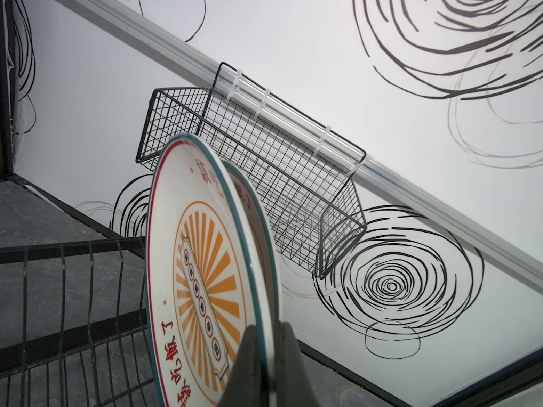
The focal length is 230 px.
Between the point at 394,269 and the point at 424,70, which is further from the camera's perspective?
the point at 394,269

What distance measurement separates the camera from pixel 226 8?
0.358 m

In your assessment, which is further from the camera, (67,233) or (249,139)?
(67,233)

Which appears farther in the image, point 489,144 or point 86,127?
point 86,127

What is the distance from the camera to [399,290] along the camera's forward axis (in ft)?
1.635

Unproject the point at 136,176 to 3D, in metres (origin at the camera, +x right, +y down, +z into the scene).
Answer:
(-0.302, -0.057, 0.514)

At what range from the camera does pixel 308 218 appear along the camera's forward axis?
0.474 meters

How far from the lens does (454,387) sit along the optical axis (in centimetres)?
56.2

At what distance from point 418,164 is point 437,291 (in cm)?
26.2

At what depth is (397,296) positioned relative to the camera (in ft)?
1.652

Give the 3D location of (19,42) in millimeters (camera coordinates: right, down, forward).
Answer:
(-502, -301, 450)

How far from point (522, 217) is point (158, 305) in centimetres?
54.6

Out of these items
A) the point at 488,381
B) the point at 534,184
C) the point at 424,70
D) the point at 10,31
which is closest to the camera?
the point at 424,70

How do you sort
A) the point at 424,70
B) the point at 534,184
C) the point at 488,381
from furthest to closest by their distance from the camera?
the point at 488,381, the point at 534,184, the point at 424,70

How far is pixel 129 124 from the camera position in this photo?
1.539 feet

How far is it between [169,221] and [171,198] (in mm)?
20

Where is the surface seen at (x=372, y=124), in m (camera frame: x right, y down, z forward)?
(0.160, -0.118, 0.378)

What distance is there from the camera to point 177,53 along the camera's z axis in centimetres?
36.3

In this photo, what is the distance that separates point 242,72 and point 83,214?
0.511 meters

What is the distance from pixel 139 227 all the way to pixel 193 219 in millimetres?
477

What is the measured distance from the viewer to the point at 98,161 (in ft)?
1.691

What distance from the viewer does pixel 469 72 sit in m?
0.331

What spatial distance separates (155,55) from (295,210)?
36.6 centimetres
